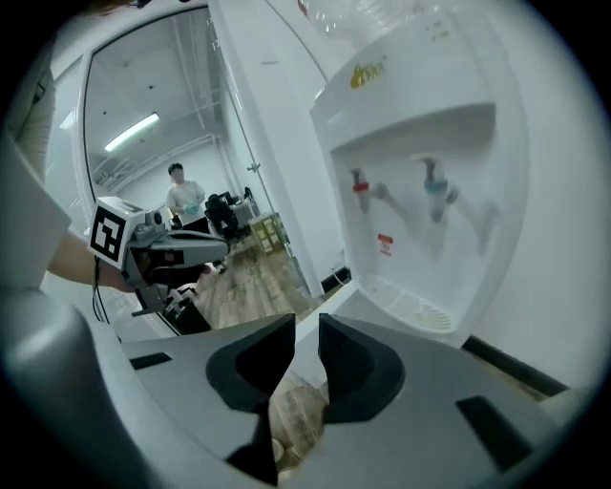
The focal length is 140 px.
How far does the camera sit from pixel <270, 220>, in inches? Pixel <270, 220> sits about 72.6 in away.
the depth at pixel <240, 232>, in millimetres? It's 3695 mm away.
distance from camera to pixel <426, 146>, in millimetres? It's about 120 mm away.
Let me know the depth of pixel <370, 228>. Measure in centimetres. Pixel <370, 228> sits about 27.6 cm away.
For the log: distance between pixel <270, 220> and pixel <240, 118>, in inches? Looks like 52.7 in.
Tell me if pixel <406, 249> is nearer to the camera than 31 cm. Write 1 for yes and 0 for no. 1
